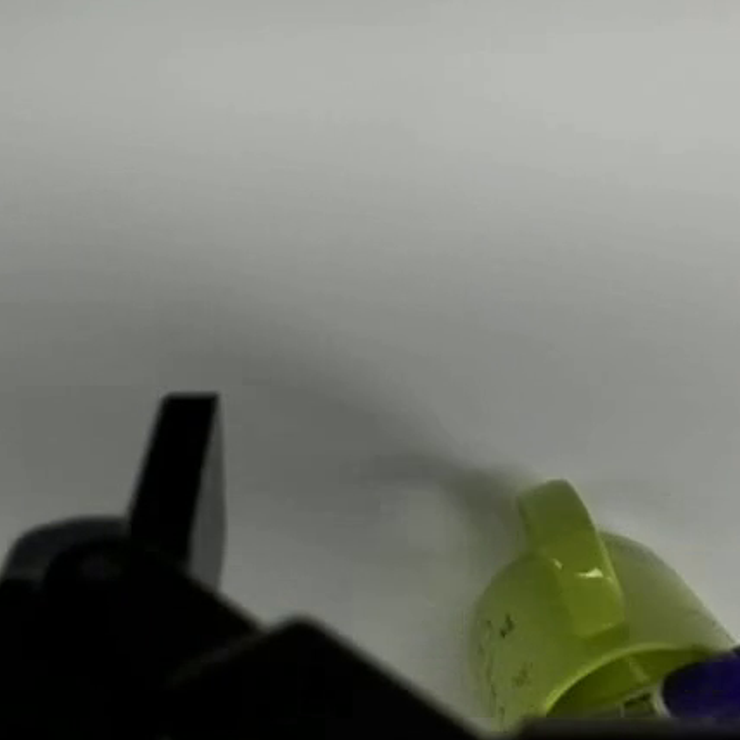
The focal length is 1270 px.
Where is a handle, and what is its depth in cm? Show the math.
Position in the image: (552, 510)
Opposite edges: (537, 488), (608, 628)
Span in the image = √((608 − 537)² + (628 − 488)²) = 157 px
Actual span ≈ 4.8 cm
Distance from the camera = focal length × actual span / span in the image = 1270 × 4.8 / 157 = 38.8 cm
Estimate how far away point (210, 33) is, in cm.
43.1
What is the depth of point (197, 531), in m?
0.130
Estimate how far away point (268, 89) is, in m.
0.435
